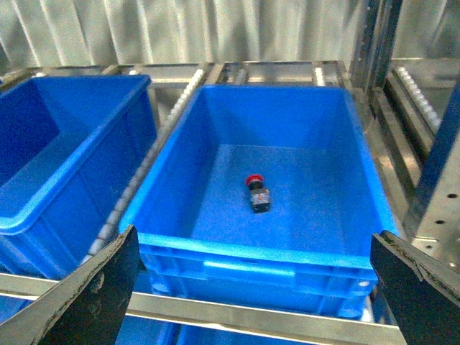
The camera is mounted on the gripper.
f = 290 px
Query: What's the horizontal offset of the blue crate seen at (200, 265) from the tool tip in this view, in centimeters? Return JSON. Count right as positive.
Result: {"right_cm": -4.9}
Query: Tell me the along-axis distance from the gripper's tips to the blue crate seen at (200, 265). In centimeters, please. Return JSON.
Result: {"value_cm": 19.5}
